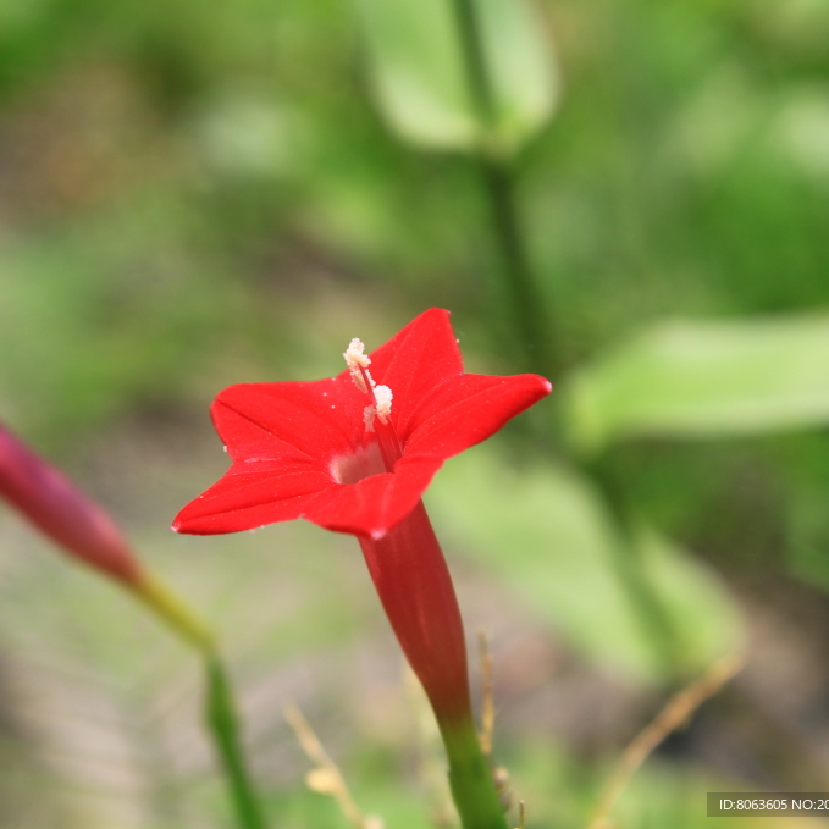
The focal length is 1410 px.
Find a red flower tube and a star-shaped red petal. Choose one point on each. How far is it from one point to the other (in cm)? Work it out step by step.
Red flower tube: at (26, 481), depth ≈ 9.4 cm
Star-shaped red petal: at (342, 447), depth ≈ 8.2 cm
Difference in the image plane ≈ 2.1 cm
Depth difference = 9.4 - 8.2 = 1.2 cm
Distance = sqrt(difference in the image plane^2 + depth difference^2) = sqrt(2.1^2 + 1.2^2) = 2.4 cm
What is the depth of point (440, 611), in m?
0.078
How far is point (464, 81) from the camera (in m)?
0.120
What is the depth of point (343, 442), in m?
0.082
